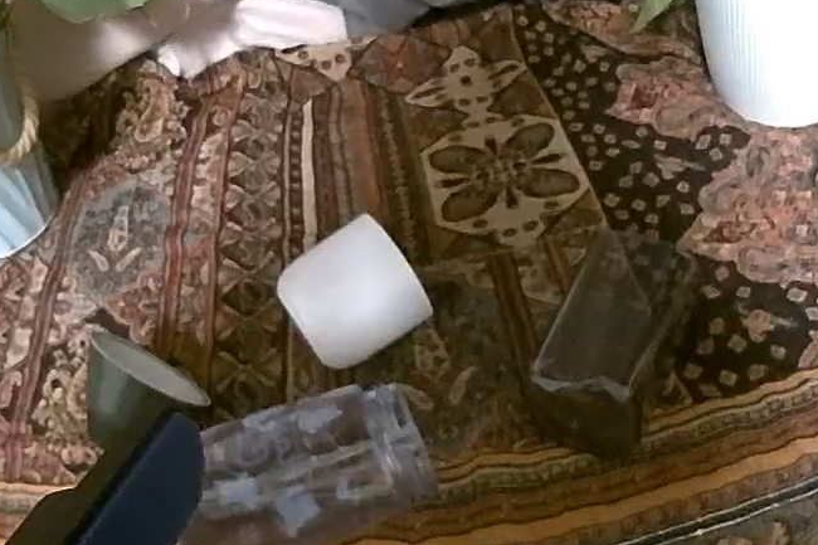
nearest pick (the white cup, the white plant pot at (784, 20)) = white cup
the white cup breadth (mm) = 67
